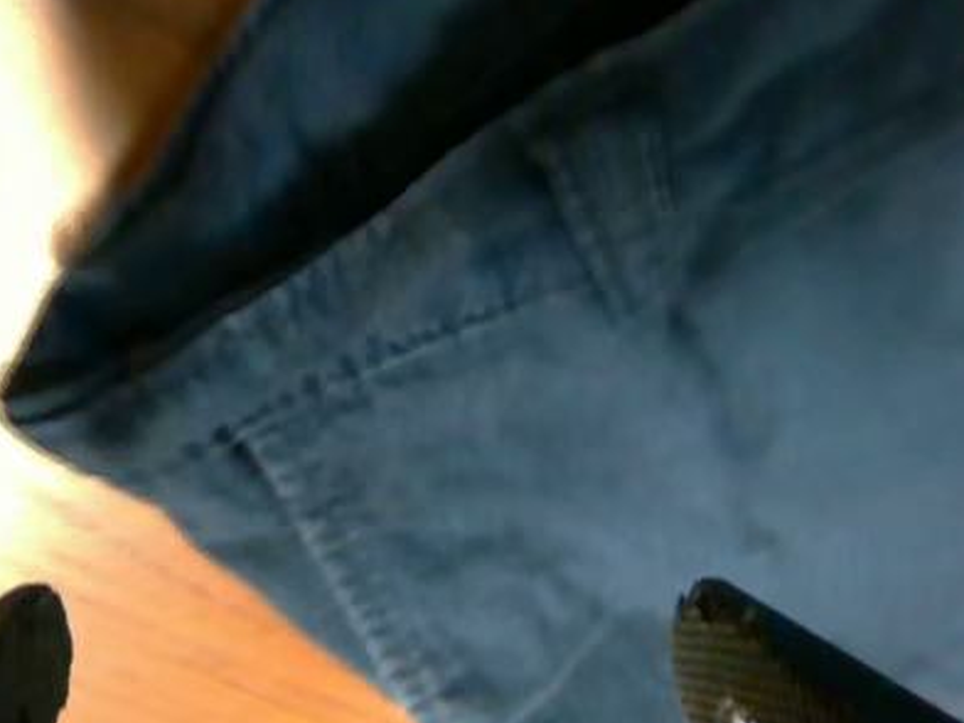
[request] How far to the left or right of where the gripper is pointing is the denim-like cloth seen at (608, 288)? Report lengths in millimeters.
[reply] 42 mm to the right
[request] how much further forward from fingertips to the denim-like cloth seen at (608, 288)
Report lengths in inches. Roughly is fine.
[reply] 2 in
